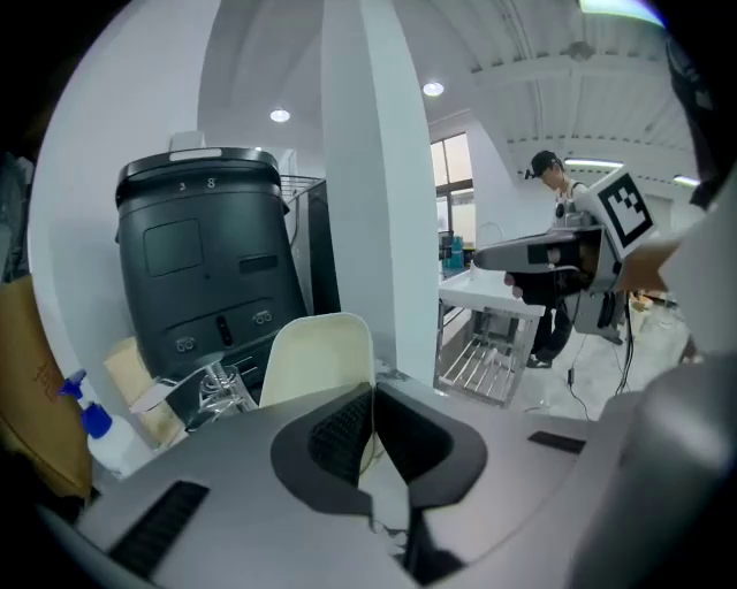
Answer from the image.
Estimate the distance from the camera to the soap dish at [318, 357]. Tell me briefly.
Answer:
Looks like 13.1 cm.
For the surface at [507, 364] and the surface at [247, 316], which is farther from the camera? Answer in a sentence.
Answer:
The surface at [507, 364] is further away.
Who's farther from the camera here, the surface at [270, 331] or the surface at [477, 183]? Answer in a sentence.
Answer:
The surface at [477, 183] is further.
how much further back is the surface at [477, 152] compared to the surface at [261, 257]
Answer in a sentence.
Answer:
It's 285.0 cm farther away.
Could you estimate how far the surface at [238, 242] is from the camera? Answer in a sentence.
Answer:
It's 40.5 cm away.
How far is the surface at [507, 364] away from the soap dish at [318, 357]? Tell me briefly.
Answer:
About 147.9 cm, straight-line.
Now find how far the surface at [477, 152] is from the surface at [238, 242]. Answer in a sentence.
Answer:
I get 556.1 cm.
